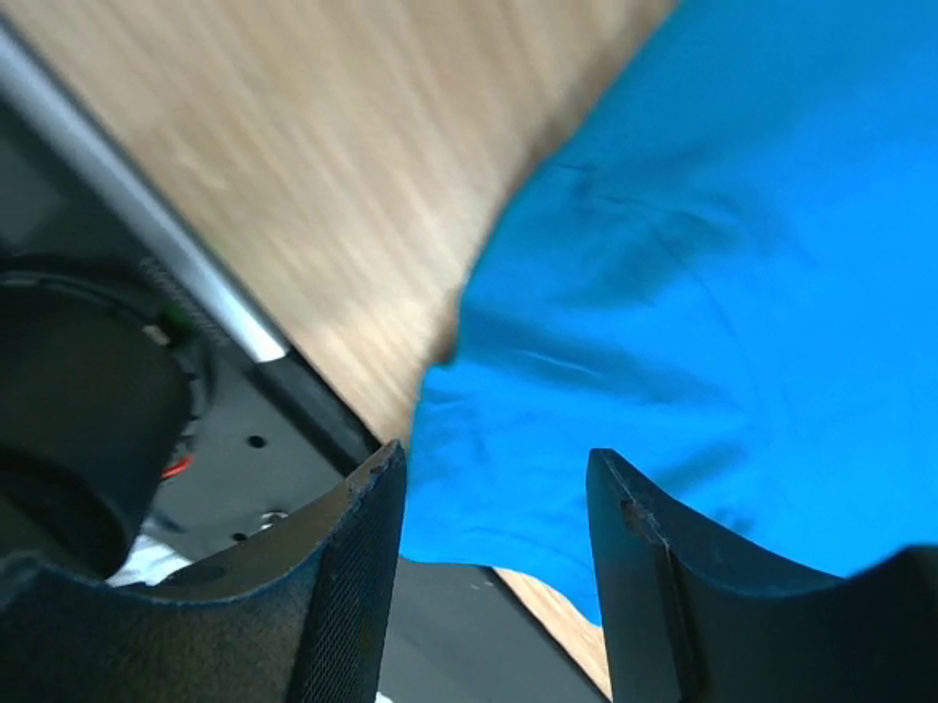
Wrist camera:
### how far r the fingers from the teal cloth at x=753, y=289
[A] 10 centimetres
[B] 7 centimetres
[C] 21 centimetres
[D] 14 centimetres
[A] 10 centimetres

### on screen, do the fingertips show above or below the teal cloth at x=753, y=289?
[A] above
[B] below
[B] below

